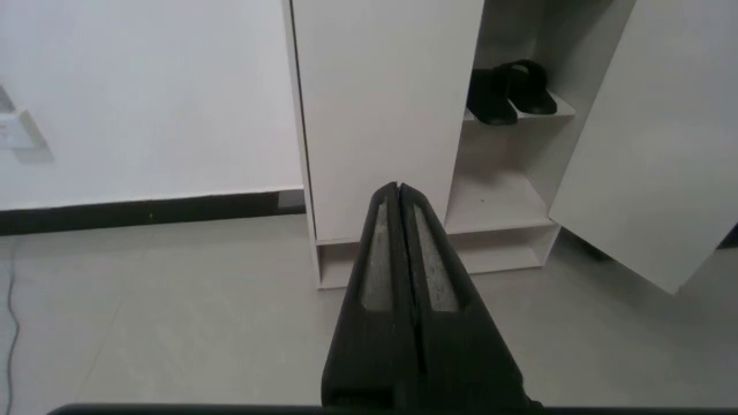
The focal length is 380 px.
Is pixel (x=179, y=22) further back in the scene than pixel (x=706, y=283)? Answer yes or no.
No
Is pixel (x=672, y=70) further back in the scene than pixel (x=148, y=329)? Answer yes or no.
No
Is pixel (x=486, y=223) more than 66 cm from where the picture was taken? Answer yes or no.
Yes
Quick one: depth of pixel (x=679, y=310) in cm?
91.0 cm
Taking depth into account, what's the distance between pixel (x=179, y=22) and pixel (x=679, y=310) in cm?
132.6 cm
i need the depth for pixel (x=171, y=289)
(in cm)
92.9 cm
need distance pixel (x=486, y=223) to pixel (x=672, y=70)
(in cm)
43.4 cm
